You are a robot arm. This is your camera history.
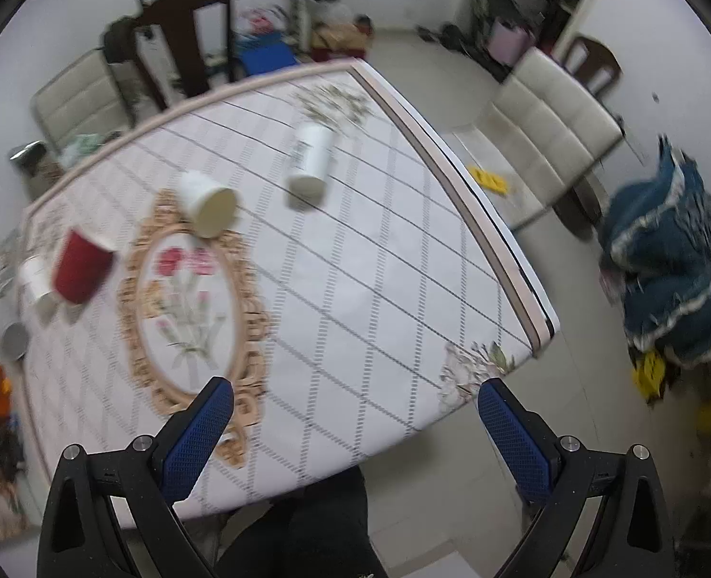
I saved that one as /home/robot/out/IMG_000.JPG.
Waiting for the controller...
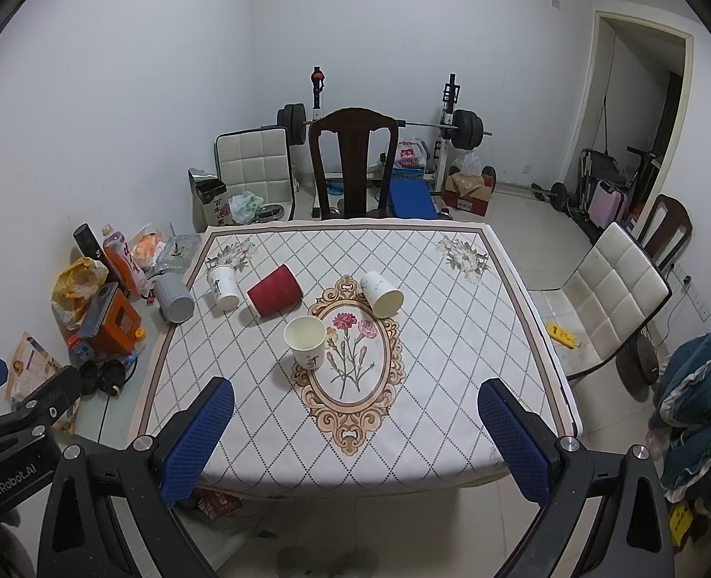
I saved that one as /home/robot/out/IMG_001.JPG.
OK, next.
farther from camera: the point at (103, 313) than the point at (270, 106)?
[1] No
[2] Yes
1
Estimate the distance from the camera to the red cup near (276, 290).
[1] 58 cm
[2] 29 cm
1
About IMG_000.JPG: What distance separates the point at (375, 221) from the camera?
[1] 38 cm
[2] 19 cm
1
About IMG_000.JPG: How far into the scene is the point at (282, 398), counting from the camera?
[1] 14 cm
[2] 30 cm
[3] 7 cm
2
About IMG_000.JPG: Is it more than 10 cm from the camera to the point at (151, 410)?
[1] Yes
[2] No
1
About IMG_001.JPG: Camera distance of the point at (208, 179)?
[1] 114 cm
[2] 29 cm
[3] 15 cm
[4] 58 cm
1
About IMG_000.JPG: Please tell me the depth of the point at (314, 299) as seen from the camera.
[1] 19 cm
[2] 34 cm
2
